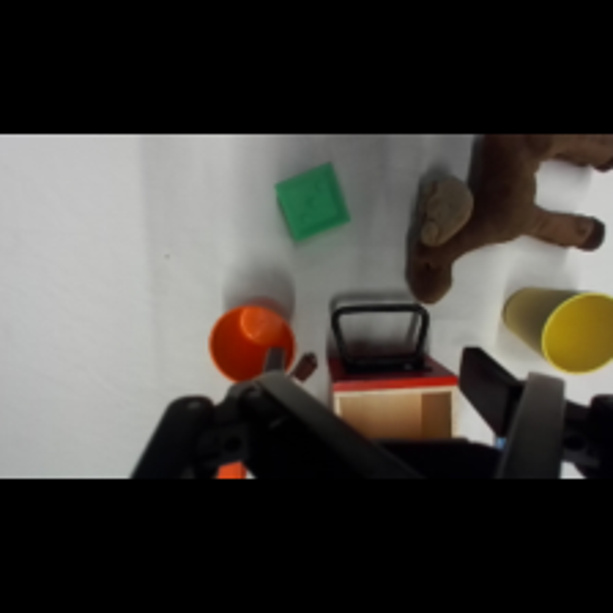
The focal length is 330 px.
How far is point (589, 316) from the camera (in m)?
0.336
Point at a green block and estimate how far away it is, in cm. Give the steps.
Location: (310, 203)
Edges: (286, 212), (340, 192)
Size in pixels = sqrt((340 - 286)^2 + (212 - 192)^2) = 58 px
Physical size: about 5.3 cm
Depth = focal length * physical size / size in pixels = 330 * 5.3 / 58 = 30.2 cm
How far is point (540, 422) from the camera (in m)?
0.087
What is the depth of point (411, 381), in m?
0.322
